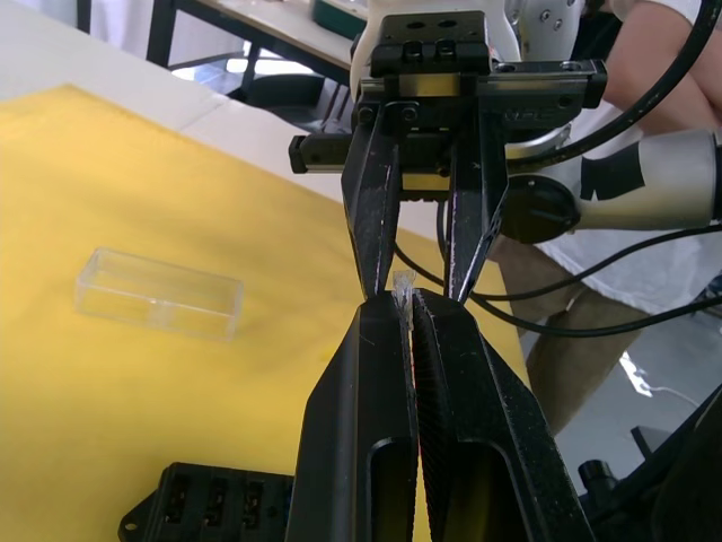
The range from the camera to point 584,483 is 59.7 cm.
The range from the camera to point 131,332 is 25.7 cm.
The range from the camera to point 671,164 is 29.3 cm.
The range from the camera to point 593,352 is 80.3 cm.
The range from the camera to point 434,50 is 13.8 cm.
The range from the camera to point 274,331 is 30.0 cm.
